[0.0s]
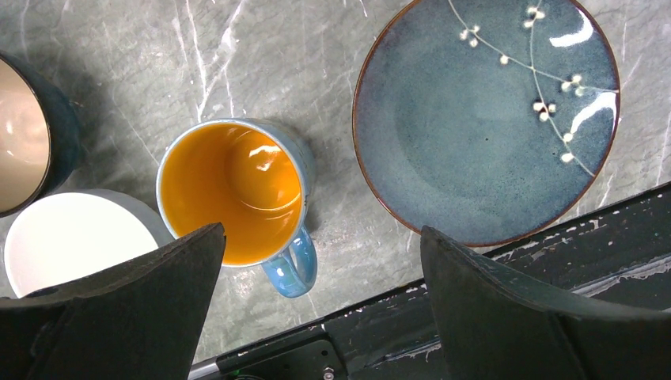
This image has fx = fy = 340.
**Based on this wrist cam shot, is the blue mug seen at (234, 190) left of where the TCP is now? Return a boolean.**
true

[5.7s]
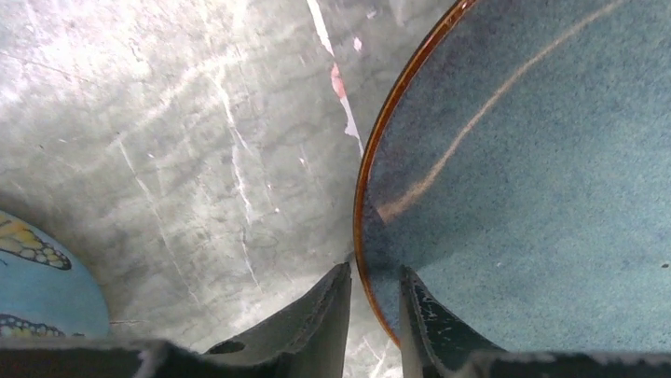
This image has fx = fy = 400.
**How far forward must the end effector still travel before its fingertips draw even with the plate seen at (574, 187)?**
Along the gripper's pointing direction, the plate seen at (574, 187) lies ahead of the fingertips by 21 mm.

